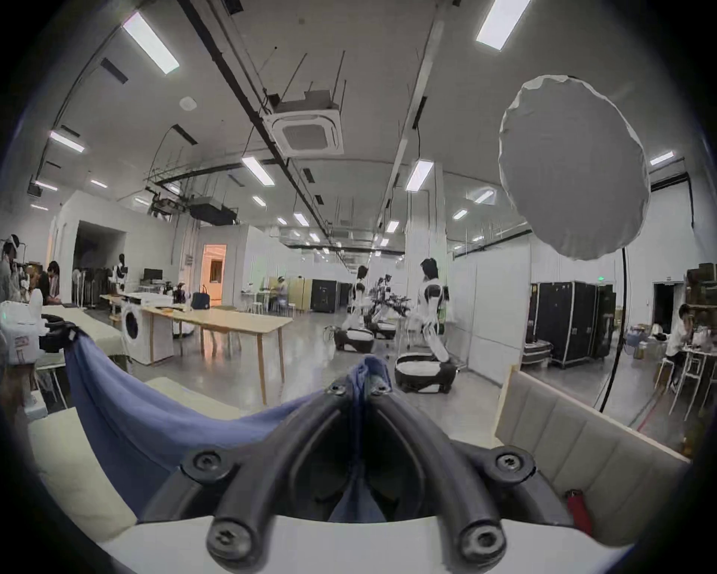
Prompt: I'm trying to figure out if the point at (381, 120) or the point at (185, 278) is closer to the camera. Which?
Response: The point at (381, 120).

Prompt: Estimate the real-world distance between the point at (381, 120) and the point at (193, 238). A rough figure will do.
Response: 7.3 m.

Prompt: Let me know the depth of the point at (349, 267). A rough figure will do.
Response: 8.3 m.

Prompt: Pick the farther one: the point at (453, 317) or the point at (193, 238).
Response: The point at (193, 238).

